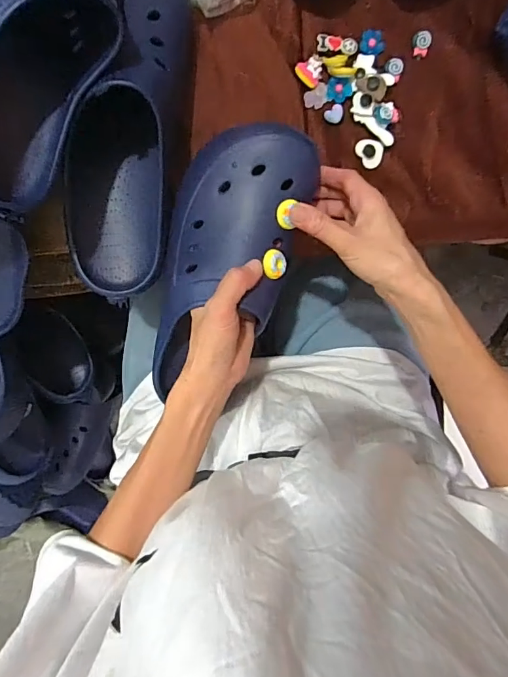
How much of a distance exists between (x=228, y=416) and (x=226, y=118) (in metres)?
0.303

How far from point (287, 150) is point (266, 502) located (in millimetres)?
276

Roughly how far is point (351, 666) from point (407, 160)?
421 mm

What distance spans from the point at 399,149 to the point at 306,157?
0.137m

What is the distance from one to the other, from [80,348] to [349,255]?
1.528 feet

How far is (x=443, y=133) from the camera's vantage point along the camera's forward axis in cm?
45.6

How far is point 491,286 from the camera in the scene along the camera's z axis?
1.125 m

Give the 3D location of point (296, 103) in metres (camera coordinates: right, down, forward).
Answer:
(0.042, -0.235, 0.439)

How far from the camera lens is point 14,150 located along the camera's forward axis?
319 mm

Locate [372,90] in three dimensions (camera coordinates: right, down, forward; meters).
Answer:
(0.115, -0.242, 0.431)

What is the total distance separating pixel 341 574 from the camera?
0.245m

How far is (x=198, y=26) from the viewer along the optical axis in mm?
426

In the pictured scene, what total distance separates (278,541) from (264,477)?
92 mm

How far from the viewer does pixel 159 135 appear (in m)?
0.359

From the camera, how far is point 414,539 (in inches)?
10.79

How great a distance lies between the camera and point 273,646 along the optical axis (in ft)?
0.701

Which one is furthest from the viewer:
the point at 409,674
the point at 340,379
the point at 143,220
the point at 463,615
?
the point at 340,379

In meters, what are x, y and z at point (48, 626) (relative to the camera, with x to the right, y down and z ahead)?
(-0.135, 0.187, 0.306)

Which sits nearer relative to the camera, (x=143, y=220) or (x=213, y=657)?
(x=213, y=657)

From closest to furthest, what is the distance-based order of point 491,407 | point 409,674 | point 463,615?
point 409,674, point 463,615, point 491,407

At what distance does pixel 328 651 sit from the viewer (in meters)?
0.206

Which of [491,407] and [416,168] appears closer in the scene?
[491,407]

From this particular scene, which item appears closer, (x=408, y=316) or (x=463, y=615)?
(x=463, y=615)
